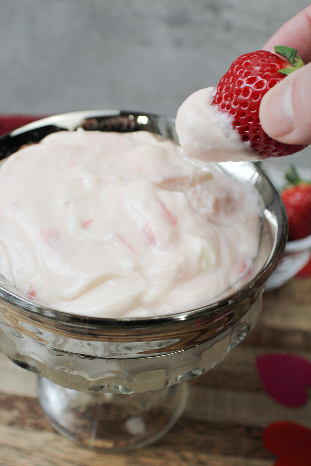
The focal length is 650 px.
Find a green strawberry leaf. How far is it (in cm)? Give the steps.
Location: (289, 55)
Edges: (276, 45), (303, 65)
Size in pixels = √((303 - 276)² + (65 - 45)²) = 34 px
Real size ≈ 1.0 cm
Depth = focal length × real size / size in pixels = 650 × 1.0 / 34 = 19.1 cm
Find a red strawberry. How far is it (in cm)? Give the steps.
Location: (252, 93)
Edges: (252, 149), (258, 51)
Size in pixels = √((258 - 252)² + (149 - 51)²) = 98 px
Real size ≈ 3.2 cm
Depth = focal length × real size / size in pixels = 650 × 3.2 / 98 = 21.2 cm
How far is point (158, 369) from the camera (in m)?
0.213
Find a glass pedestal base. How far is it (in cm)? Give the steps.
Location: (112, 414)
Edges: (44, 413), (179, 416)
Size in pixels = √((179 - 44)² + (416 - 413)²) = 135 px
Real size ≈ 5.5 cm
Depth = focal length × real size / size in pixels = 650 × 5.5 / 135 = 26.5 cm
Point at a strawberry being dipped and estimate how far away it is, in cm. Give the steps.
Location: (236, 111)
Edges: (195, 157), (290, 47)
Size in pixels = √((290 - 195)² + (157 - 47)²) = 145 px
Real size ≈ 4.8 cm
Depth = focal length × real size / size in pixels = 650 × 4.8 / 145 = 21.5 cm
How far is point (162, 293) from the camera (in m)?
0.206
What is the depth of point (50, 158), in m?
0.245
